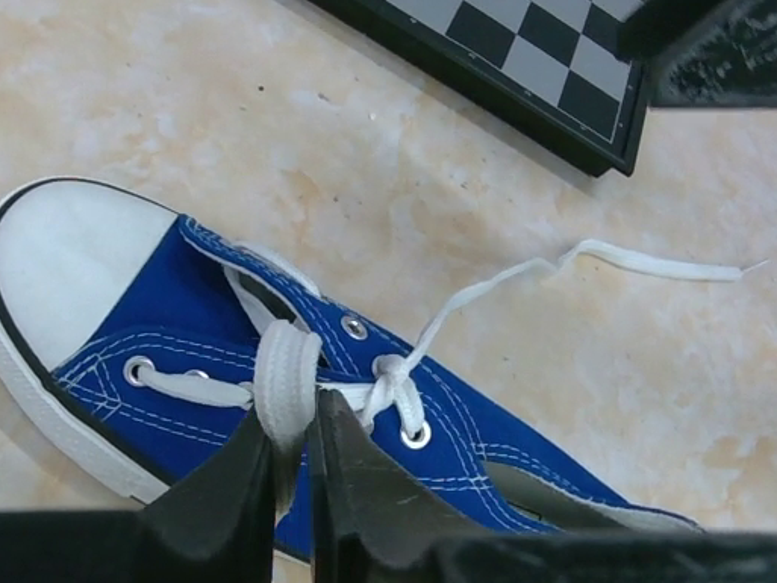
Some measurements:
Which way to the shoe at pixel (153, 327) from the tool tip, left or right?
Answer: Pretty sure it's left.
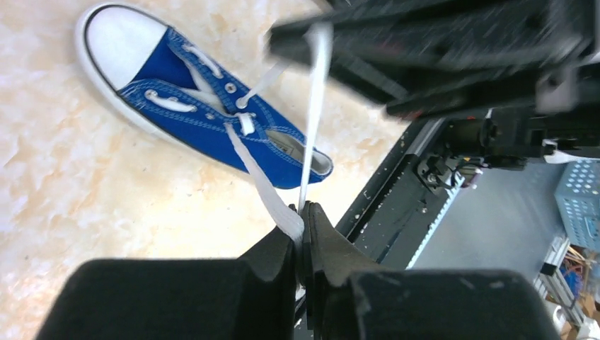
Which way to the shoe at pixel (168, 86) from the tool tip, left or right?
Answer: Pretty sure it's left.
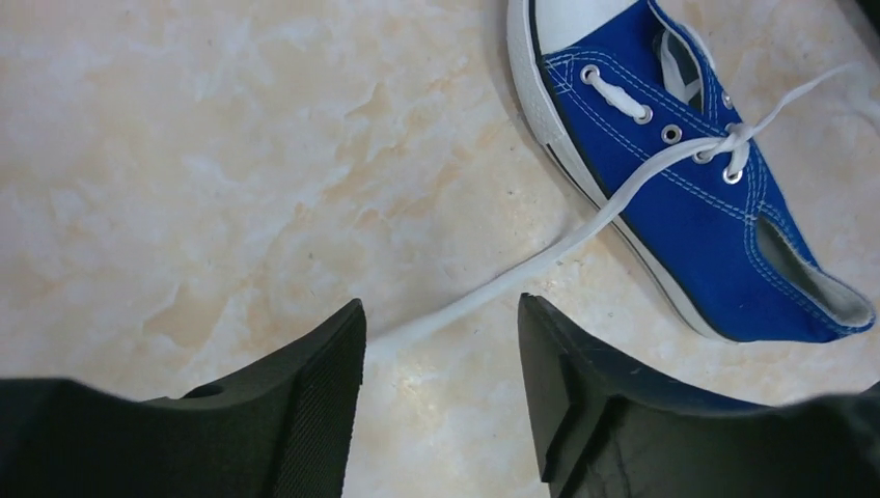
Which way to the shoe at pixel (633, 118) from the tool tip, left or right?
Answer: Pretty sure it's right.
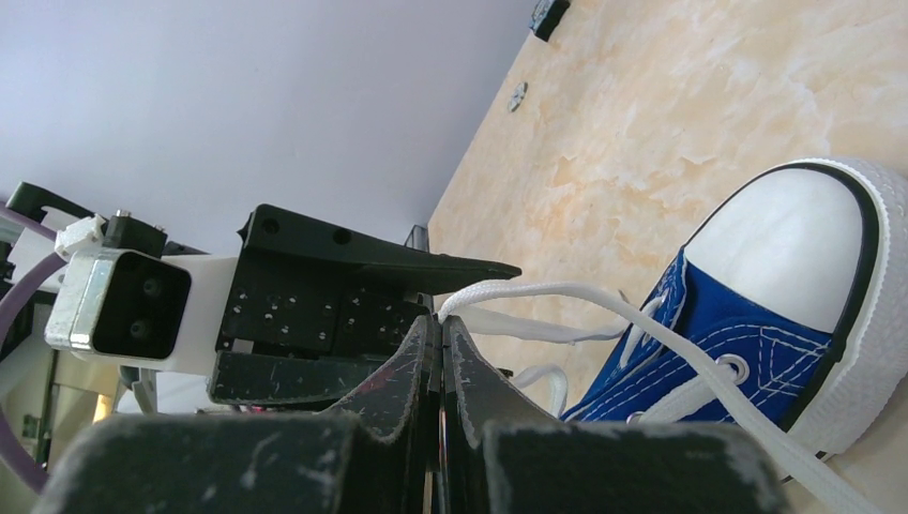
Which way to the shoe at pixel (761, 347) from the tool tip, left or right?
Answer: Pretty sure it's right.
